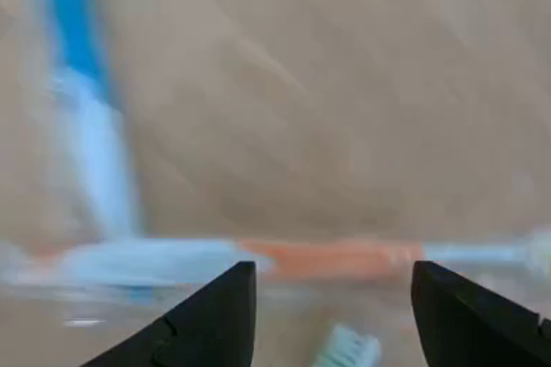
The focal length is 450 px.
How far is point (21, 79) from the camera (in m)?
0.136
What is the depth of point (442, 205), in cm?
14.9
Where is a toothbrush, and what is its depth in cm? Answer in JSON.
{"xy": [83, 86], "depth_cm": 13.6}
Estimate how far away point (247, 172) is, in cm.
14.3
